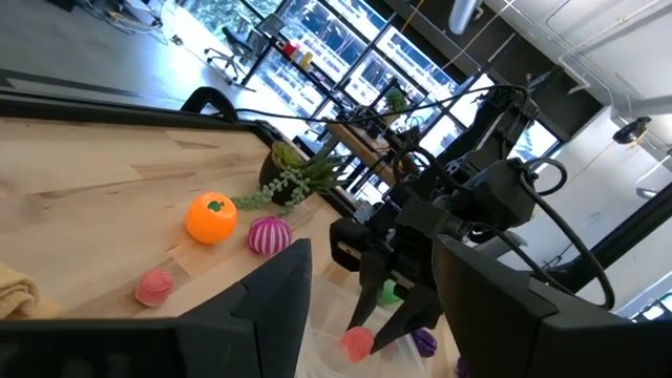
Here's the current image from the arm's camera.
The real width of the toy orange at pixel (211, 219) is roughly 4.8 cm.
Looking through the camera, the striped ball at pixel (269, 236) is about 41.0 cm away.
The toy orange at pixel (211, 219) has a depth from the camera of 34.9 cm.
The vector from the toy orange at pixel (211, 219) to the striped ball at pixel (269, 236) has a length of 8.1 cm.
